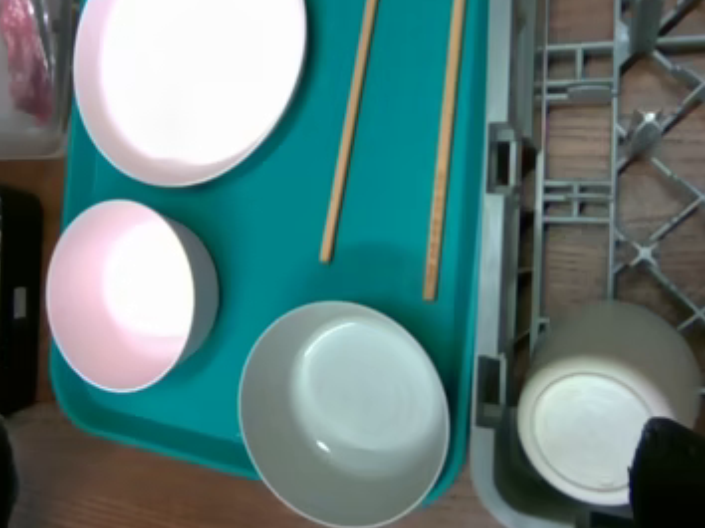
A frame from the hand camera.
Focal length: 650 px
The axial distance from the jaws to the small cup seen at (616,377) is 11.1 centimetres.
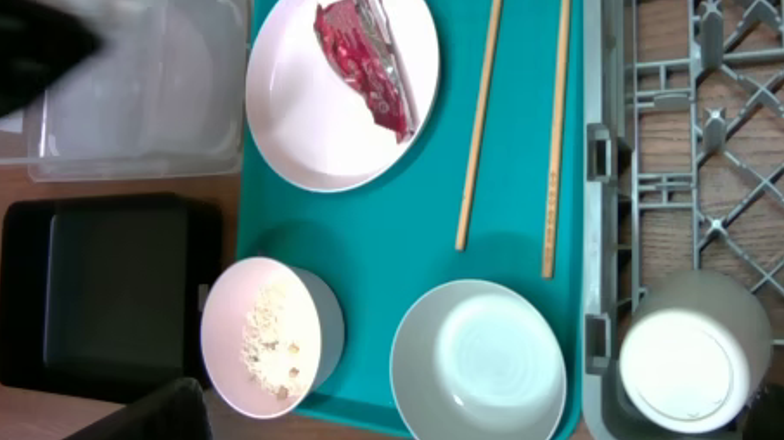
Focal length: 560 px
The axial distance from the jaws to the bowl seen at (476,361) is 24.2 centimetres.
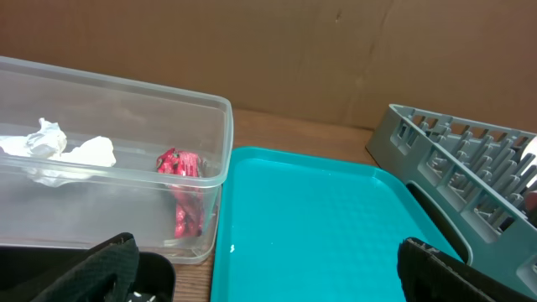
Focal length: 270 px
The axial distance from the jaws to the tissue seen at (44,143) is 16.1 centimetres.
